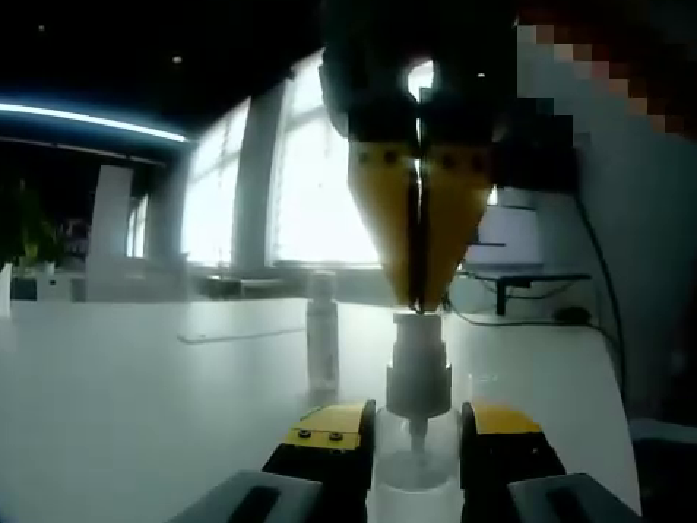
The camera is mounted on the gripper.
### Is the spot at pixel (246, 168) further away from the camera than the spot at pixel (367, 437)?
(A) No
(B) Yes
(B)

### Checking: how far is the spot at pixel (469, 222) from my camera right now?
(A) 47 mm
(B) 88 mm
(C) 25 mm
(B)

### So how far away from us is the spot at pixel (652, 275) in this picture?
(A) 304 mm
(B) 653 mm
(B)

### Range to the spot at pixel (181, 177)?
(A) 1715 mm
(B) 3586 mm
(B)

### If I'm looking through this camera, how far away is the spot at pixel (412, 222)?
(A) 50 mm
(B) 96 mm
(B)

